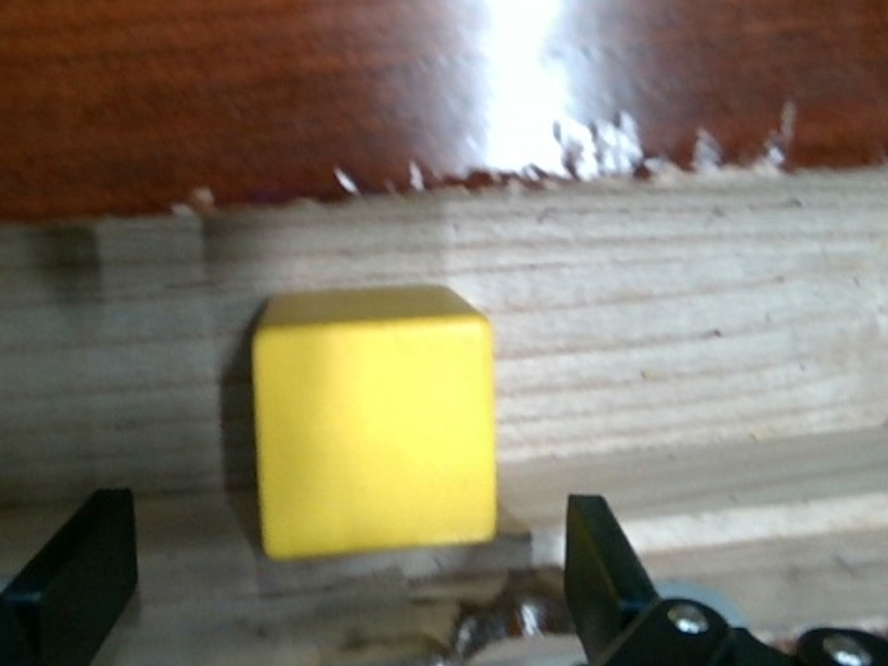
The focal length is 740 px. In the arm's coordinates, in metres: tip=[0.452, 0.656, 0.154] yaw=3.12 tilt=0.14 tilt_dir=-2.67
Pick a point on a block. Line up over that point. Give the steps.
Block: at (373, 419)
Where the gripper would land: (357, 512)
Error right in the image ≈ 0.003 m
Error up in the image ≈ 0.024 m
Image right, in the arm's axes = (cos(yaw), sin(yaw)) = (cos(3.12), sin(3.12)) = (-1.000, 0.022)
Image up, in the arm's axes = (-sin(yaw), cos(yaw)) = (-0.022, -1.000)
Move = error right · image right + error up · image up = 0.003 · (-1.000, 0.022) + 0.024 · (-0.022, -1.000) = (-0.004, -0.024) m
New position = tip + move = (0.452, 0.656) + (-0.004, -0.024) = (0.448, 0.632) m
Length of the move = √((-0.004)² + (-0.024)²) = 0.024 m
Already lined up (within 0.02 m)? 0.024 ≥ 0.02, so no
